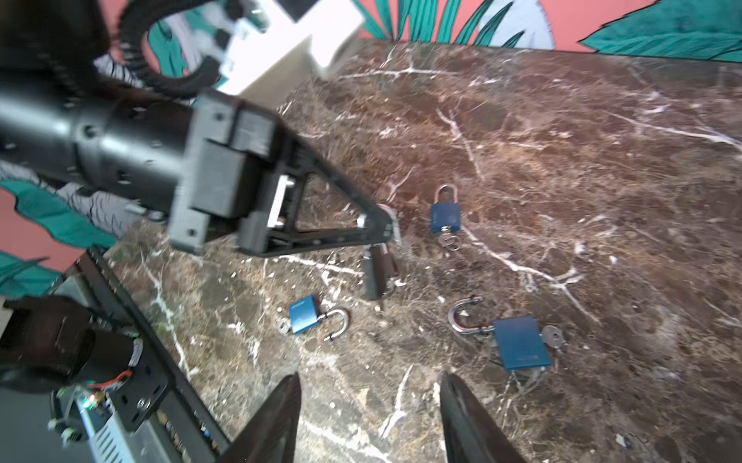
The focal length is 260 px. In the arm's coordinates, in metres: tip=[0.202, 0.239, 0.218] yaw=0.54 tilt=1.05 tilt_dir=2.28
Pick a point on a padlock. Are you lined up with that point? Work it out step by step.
Padlock: at (444, 211)
Where the gripper would land if lowered straight down: (422, 404)
Offset right in the image ≈ 0.055 m
Offset up in the image ≈ 0.203 m
Image right, in the arm's axes = (cos(yaw), sin(yaw)) = (cos(0.54), sin(0.54)) = (0.858, 0.514)
Image up, in the arm's axes = (-sin(yaw), cos(yaw)) = (-0.514, 0.858)
Move = offset right · image right + offset up · image up = 0.055 · (0.858, 0.514) + 0.203 · (-0.514, 0.858) = (-0.057, 0.202) m
Goal = tip + move = (0.202, 0.239) + (-0.057, 0.202) = (0.145, 0.441) m
Distance to move = √((-0.057)² + 0.202²) = 0.210 m
Lined up (within 0.02 m)? 0.210 ≥ 0.02, so no
